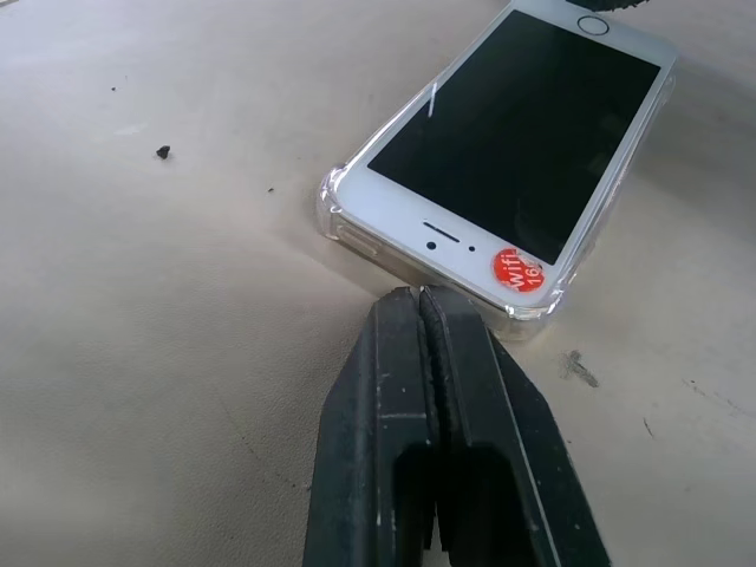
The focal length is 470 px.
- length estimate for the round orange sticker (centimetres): 1.1
